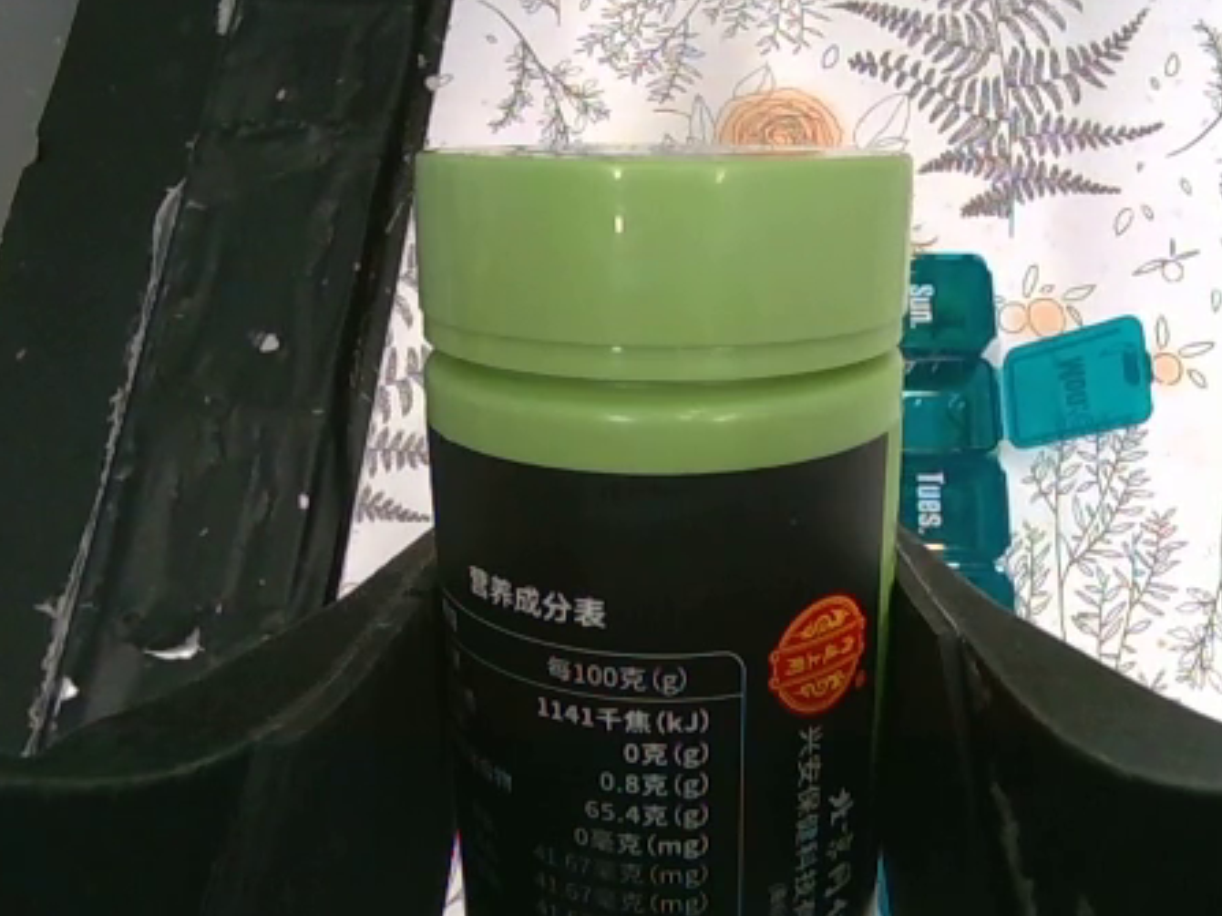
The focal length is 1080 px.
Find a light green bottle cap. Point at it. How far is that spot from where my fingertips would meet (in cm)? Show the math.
Where the fingertips would meet: at (671, 541), depth ≈ 14.9 cm
Light green bottle cap: at (621, 266), depth ≈ 8.7 cm
Forward = object depth − fingertip depth = 8.7 − 14.9 = -6.2 cm
Right of the fingertips ≈ -0.3 cm
Down from the fingertips ≈ -3.0 cm
Total distance = √(forward² + right² + down²) = √((-6.2)² + (-0.3)² + (-3.0)²) = 6.9 cm
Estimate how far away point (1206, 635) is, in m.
0.285
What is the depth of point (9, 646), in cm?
29.9
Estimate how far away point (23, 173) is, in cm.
34.9
